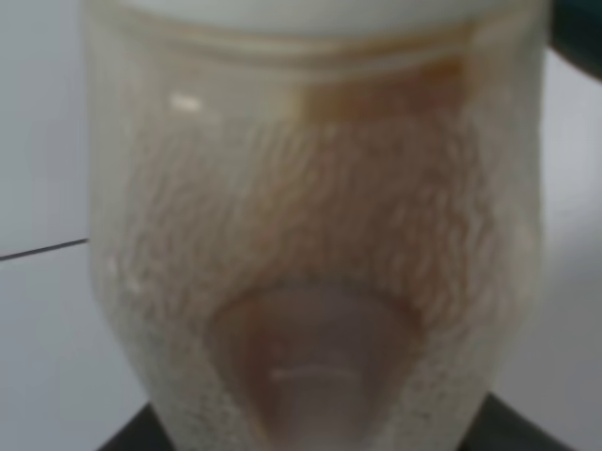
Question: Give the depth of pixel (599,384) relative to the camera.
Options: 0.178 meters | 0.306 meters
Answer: 0.178 meters

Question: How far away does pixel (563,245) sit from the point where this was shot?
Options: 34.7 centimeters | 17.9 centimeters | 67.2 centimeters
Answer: 17.9 centimeters

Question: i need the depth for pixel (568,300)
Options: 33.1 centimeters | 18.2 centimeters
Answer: 18.2 centimeters

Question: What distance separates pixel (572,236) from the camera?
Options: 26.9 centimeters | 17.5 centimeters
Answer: 17.5 centimeters

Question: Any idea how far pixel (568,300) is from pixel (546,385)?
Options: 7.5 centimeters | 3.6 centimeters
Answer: 3.6 centimeters

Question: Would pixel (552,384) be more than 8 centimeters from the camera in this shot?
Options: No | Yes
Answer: Yes

